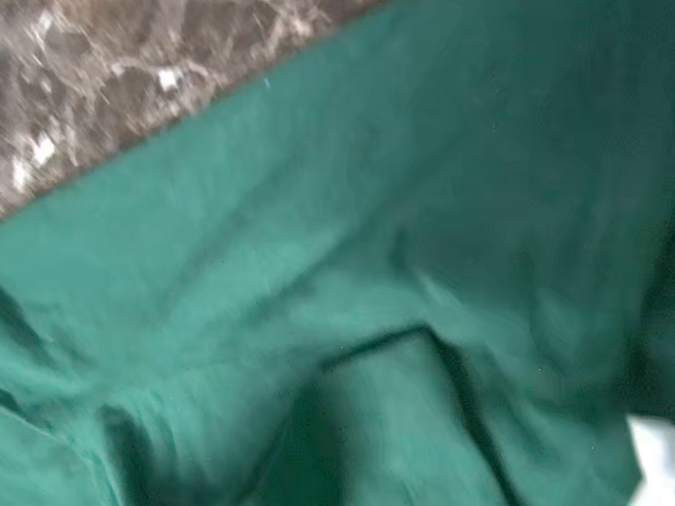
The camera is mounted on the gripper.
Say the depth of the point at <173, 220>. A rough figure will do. 0.19 m
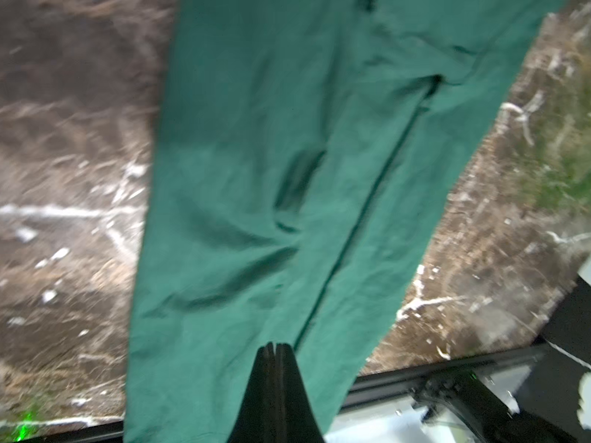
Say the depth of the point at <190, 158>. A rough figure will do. 0.15 m
